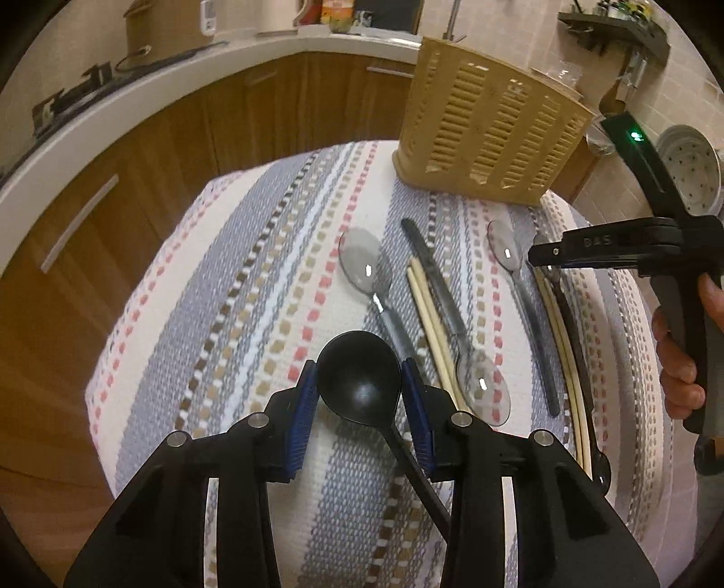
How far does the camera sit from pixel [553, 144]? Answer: 19.9 cm
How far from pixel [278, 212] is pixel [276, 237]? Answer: 2.7 cm
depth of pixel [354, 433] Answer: 13.8 cm
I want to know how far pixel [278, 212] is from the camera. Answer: 21.2 cm
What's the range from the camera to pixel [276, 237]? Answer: 19.9 cm
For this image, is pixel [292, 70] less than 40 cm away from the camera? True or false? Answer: False
